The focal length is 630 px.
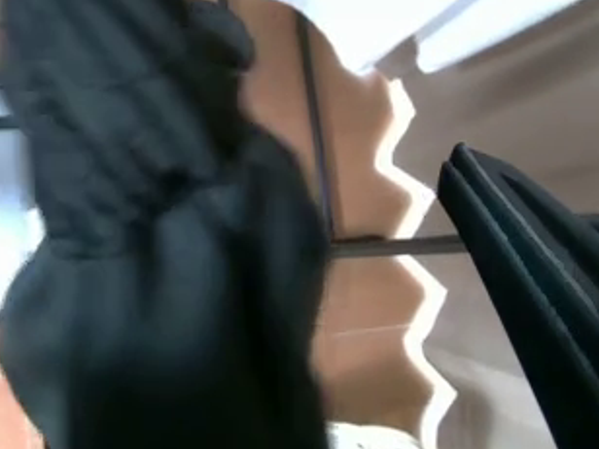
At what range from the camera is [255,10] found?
129.4 cm

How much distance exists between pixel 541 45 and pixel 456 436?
0.804 m

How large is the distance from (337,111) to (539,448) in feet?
2.323

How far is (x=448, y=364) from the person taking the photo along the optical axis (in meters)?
1.312

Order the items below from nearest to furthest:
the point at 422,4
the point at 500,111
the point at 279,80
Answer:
the point at 422,4 < the point at 500,111 < the point at 279,80

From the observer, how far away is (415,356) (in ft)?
4.603

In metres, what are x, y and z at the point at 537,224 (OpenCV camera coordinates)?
(0.041, 0.000, 0.121)

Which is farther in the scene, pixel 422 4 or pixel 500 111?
pixel 500 111

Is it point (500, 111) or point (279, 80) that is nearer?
point (500, 111)

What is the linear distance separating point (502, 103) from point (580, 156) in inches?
4.96

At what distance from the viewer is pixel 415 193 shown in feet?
4.553

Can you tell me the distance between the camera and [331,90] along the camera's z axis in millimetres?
1345

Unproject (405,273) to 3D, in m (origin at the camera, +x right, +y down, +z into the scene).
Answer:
(0.214, 0.100, 1.403)

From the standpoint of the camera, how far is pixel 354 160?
1.362 metres

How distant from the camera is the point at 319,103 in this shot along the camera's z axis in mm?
1337

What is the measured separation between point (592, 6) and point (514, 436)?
717 mm

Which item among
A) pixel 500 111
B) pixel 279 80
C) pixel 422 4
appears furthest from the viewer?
pixel 279 80

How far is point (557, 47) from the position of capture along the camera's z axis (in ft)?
2.893

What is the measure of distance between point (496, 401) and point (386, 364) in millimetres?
238

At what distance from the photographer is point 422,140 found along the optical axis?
1.232 metres

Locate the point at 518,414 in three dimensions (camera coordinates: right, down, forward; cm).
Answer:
(35.8, 31.9, 116.2)

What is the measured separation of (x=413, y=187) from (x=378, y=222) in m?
0.103
